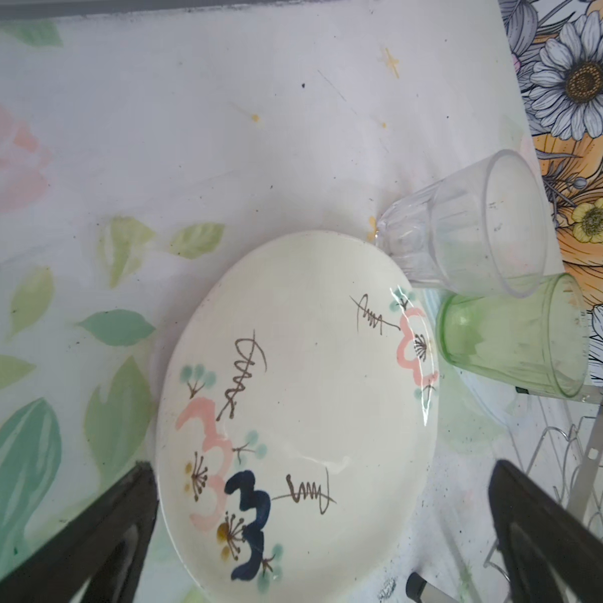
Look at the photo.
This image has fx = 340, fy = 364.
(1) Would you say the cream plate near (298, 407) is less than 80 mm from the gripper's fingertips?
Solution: no
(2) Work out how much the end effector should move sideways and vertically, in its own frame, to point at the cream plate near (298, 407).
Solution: left 14 mm, down 66 mm
